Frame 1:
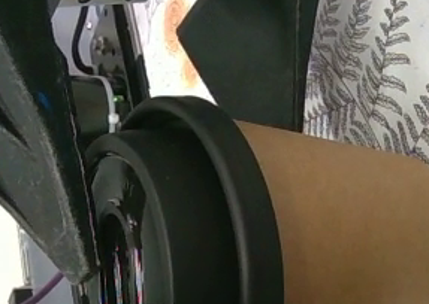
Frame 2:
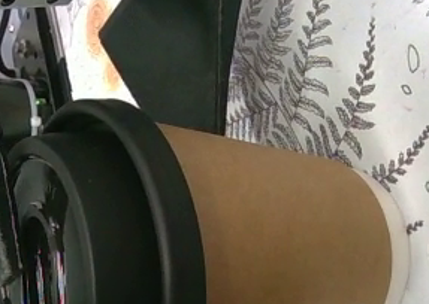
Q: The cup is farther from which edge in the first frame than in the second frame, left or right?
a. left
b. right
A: a.
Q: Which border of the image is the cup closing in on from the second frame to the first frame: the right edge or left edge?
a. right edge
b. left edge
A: a.
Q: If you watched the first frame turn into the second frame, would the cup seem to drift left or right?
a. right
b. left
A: b.
